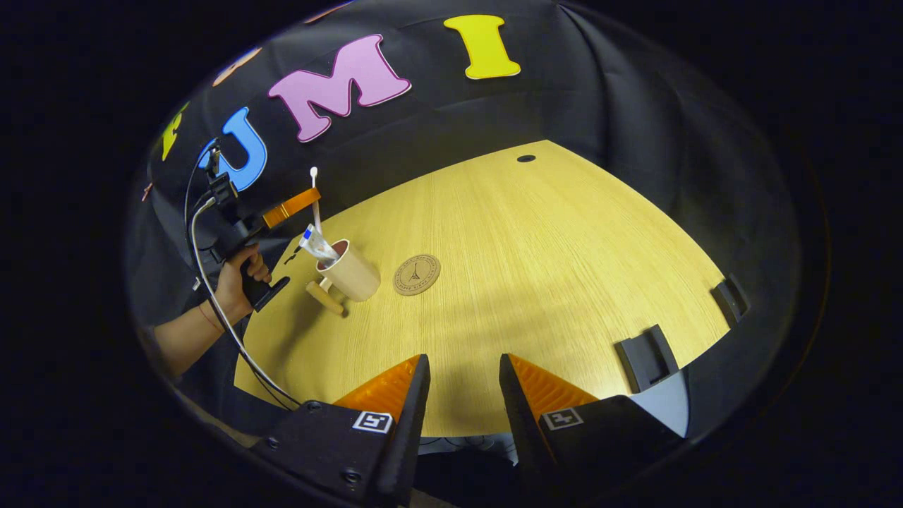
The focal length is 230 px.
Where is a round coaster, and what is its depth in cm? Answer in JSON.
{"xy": [418, 270], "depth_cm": 37.8}
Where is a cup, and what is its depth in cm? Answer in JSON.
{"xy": [349, 274], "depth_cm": 33.3}
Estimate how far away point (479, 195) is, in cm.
49.0
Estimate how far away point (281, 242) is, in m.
0.75
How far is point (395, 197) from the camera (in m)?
0.66
